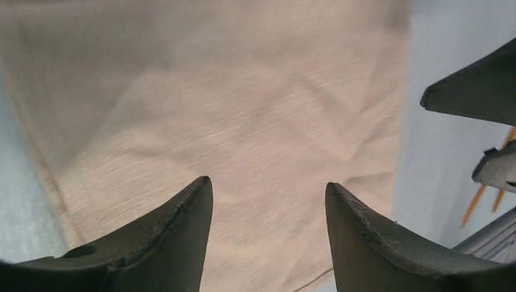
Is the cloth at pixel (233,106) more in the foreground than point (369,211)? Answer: no
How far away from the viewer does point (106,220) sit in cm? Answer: 17.8 centimeters or so.
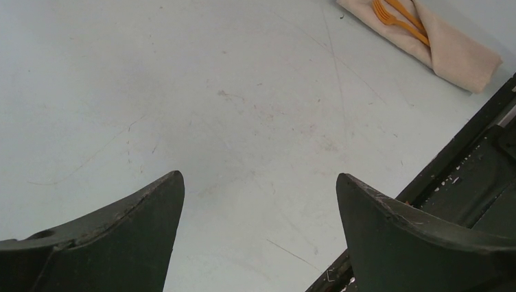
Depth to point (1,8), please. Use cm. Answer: Approximately 46.3 centimeters.
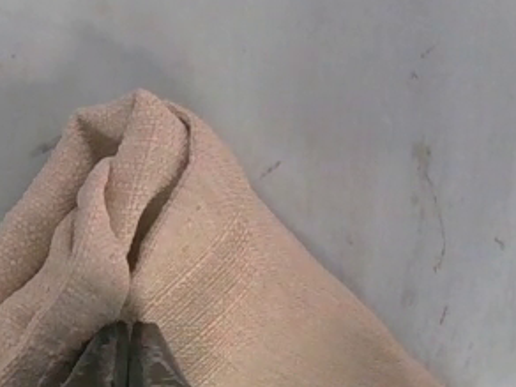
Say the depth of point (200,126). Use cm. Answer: That's 15.2 centimeters.
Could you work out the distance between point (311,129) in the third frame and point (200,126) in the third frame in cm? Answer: Estimated: 5.1 centimeters.
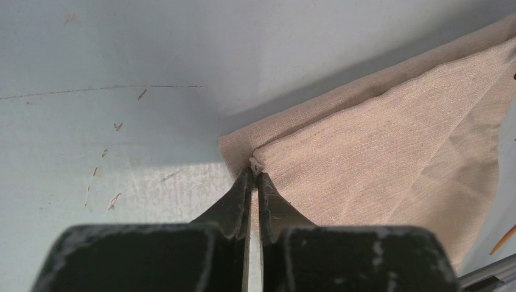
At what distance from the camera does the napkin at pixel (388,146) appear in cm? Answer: Looks like 18.6 centimeters.
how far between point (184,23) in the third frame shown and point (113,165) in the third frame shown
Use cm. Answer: Roughly 4.0 centimeters.
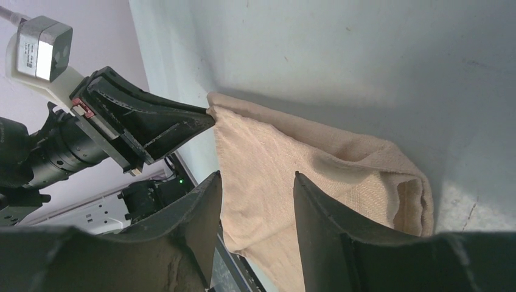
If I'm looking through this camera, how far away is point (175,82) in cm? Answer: Estimated at 44.2 centimeters.
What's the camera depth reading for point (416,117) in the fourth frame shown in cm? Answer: Estimated at 17.9 centimeters.
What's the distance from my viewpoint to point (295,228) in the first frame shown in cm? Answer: Point (295,228) in the first frame shown sits about 26.2 centimeters away.
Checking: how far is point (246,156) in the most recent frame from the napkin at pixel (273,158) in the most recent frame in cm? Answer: 5.7 centimeters
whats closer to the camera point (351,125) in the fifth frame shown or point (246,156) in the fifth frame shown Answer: Point (351,125) in the fifth frame shown is closest.
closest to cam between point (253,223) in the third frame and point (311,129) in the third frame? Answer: Point (253,223) in the third frame.
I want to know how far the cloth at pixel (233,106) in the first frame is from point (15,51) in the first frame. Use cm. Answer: Approximately 10.2 centimeters.
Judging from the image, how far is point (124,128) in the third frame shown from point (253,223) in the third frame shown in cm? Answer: Roughly 3.8 centimeters in a straight line.
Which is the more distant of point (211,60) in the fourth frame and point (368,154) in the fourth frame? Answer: That would be point (368,154) in the fourth frame.
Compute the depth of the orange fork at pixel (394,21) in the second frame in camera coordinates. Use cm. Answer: The orange fork at pixel (394,21) in the second frame sits about 45.4 centimeters away.
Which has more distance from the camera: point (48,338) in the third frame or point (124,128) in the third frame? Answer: point (124,128) in the third frame
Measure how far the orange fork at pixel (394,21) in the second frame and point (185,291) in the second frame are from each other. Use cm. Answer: Approximately 48.3 centimeters.
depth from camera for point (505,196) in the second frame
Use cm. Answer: 38.7 centimeters.
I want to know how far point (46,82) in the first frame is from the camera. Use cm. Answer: About 14.5 centimeters from the camera.
